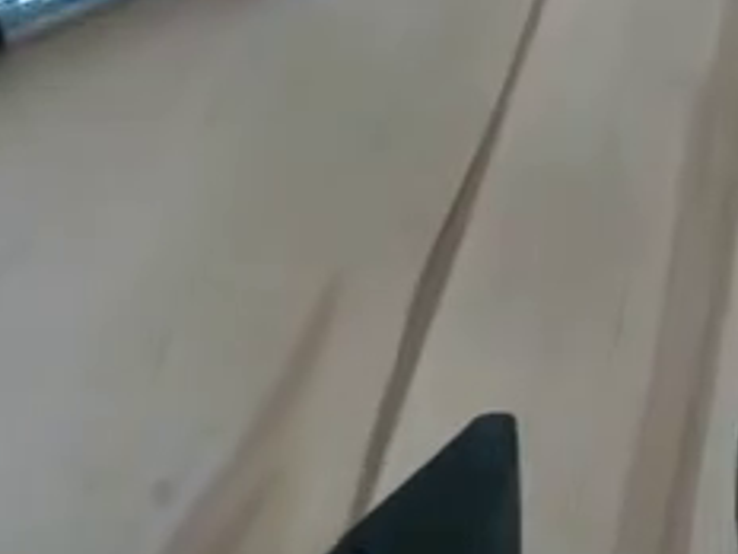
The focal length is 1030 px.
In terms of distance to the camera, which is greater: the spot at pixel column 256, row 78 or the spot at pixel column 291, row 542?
spot at pixel column 256, row 78
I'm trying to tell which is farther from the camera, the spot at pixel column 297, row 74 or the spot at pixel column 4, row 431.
spot at pixel column 297, row 74
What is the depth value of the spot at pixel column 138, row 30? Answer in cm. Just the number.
16.0
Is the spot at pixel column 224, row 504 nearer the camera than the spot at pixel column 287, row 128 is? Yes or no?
Yes.
